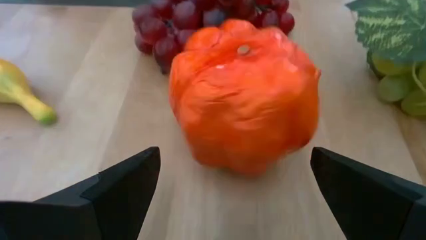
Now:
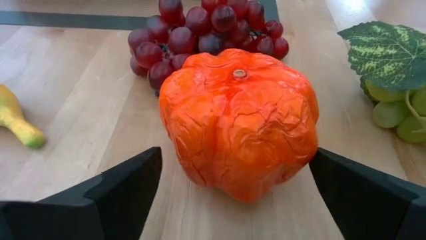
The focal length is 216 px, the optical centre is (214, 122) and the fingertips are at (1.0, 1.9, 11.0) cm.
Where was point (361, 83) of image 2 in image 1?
[368, 57]
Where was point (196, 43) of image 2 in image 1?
[201, 18]
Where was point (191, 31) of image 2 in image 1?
[195, 5]
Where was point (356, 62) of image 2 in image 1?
[363, 34]
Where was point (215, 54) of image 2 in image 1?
[219, 28]
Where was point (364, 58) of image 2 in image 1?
[371, 30]
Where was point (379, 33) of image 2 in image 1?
[388, 3]
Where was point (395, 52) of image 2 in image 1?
[404, 22]
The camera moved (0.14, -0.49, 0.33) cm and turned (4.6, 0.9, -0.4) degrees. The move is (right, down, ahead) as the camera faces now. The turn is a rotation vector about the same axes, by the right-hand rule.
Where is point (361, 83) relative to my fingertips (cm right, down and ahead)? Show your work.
In image 1: (368, 57)
Lens distortion: small
Corrected for the turn = (368, 57) rotated by (-4.6, -0.9, 0.4) degrees = (360, 77)
Shift in y = 77 - 83 = -6 px, too small to triangulate
Depth ≈ 15.7 cm
Right of the camera = (x - centre x) × depth / focal length = (361 - 214) × 15.7 / 216 = 10.7 cm
Down from the camera = (y - centre y) × depth / focal length = (83 - 122) × 15.7 / 216 = -2.8 cm
Offset = (right, down, depth) - fingertips = (10.7, -2.8, 15.7) - (1.0, 1.9, 11.0) = (9.7, -4.7, 4.7) cm
If I closed now, would that point be between the fingertips? no
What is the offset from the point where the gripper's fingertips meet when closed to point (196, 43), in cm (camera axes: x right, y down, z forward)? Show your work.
In image 1: (201, 18)
Lens distortion: small
Corrected for the turn = (201, 18) rotated by (-4.6, -0.9, 0.4) degrees = (199, 38)
Shift in y = 38 - 43 = -5 px, too small to triangulate
Depth ≈ 15.4 cm
Right of the camera = (x - centre x) × depth / focal length = (196 - 214) × 15.4 / 216 = -1.3 cm
Down from the camera = (y - centre y) × depth / focal length = (43 - 122) × 15.4 / 216 = -5.6 cm
Offset = (right, down, depth) - fingertips = (-1.3, -5.6, 15.4) - (1.0, 1.9, 11.0) = (-2.3, -7.5, 4.4) cm
If I closed now, would that point be between the fingertips? no
